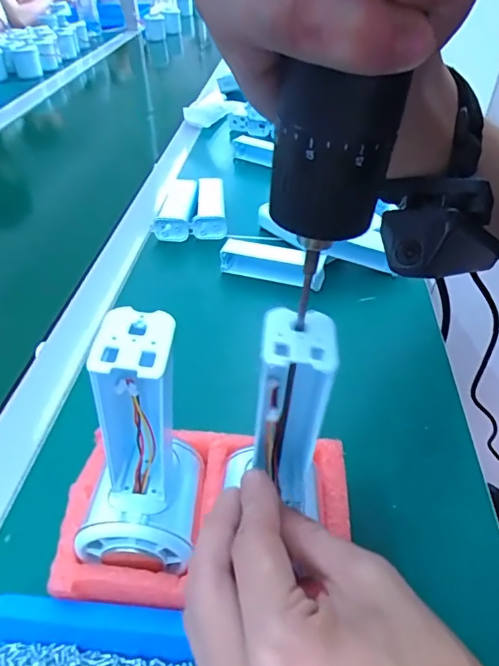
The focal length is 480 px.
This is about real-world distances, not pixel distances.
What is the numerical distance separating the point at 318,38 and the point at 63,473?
331 millimetres

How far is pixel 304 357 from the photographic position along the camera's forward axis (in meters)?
0.167

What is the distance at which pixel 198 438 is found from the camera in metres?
0.285

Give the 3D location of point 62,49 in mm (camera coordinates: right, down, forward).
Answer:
(-481, -729, 1245)

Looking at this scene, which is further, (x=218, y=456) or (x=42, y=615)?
(x=218, y=456)

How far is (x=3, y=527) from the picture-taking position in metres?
0.298

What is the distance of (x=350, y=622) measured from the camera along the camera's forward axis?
145mm

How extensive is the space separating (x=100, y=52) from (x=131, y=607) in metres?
1.682

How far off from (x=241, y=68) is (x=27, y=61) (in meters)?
1.282

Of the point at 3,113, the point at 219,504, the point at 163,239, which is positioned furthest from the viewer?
the point at 3,113

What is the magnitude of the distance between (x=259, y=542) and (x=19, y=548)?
0.221 metres

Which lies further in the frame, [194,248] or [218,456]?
[194,248]

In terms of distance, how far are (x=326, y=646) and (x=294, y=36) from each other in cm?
15.1

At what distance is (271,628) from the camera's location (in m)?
0.134

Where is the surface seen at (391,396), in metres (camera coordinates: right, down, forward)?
(0.095, 0.042, 0.324)

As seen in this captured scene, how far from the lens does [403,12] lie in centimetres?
9.8

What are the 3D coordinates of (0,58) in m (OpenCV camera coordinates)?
(-0.579, -0.638, 1.125)

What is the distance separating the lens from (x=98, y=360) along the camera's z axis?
6.36 inches

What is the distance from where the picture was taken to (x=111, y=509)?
224 millimetres

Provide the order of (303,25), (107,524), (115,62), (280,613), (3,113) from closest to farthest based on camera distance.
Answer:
(303,25), (280,613), (107,524), (3,113), (115,62)

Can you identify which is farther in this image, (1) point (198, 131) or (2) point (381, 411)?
(1) point (198, 131)

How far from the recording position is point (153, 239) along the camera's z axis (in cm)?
55.0

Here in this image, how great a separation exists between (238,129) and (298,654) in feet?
2.680
